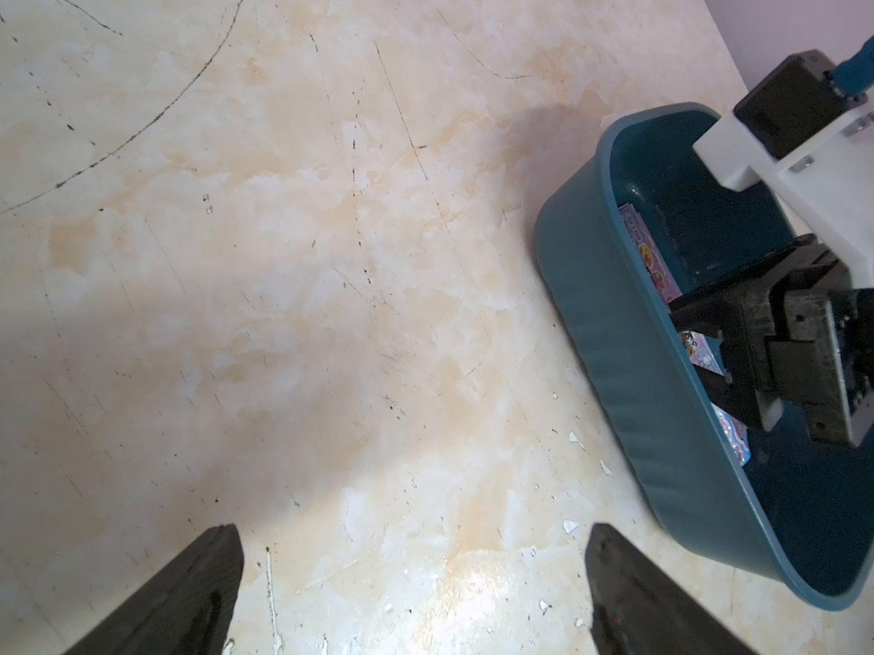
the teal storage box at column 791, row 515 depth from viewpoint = 23.5 centimetres.
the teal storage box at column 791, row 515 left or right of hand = Right.
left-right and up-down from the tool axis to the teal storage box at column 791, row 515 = Right: 23.5 centimetres; down: 11.3 centimetres.
